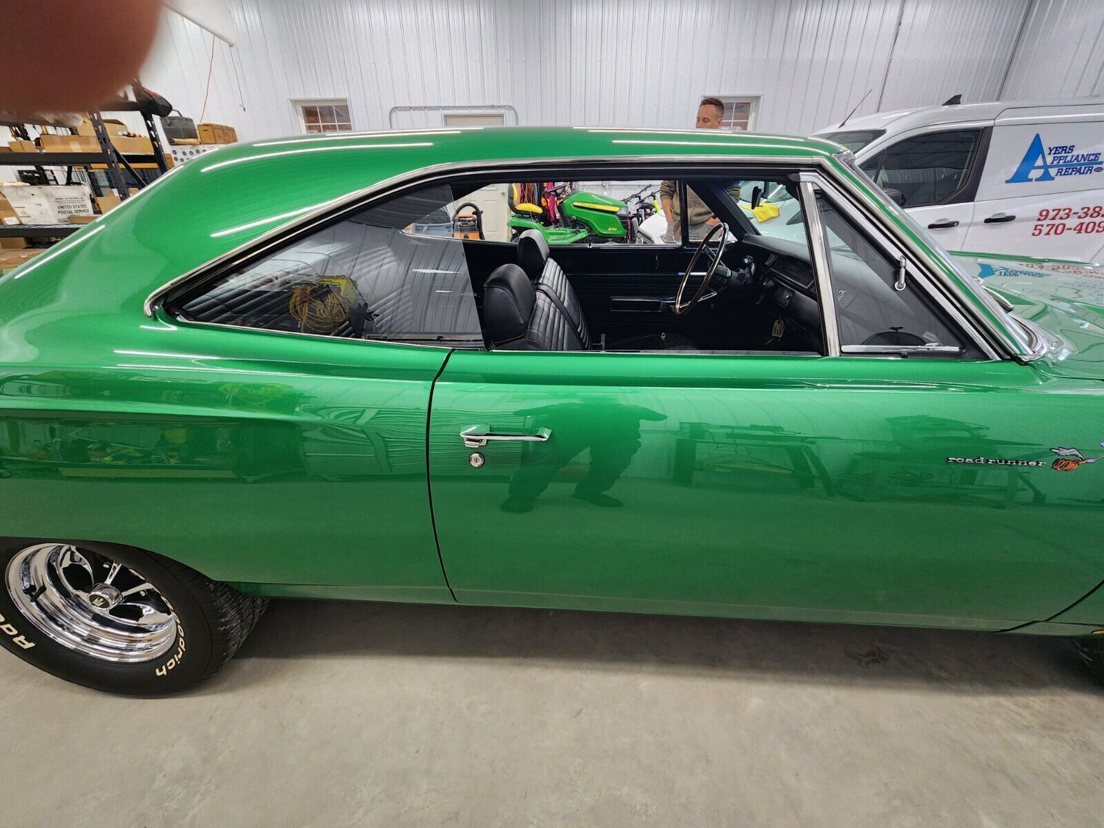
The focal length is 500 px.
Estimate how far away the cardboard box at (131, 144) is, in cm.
462.9
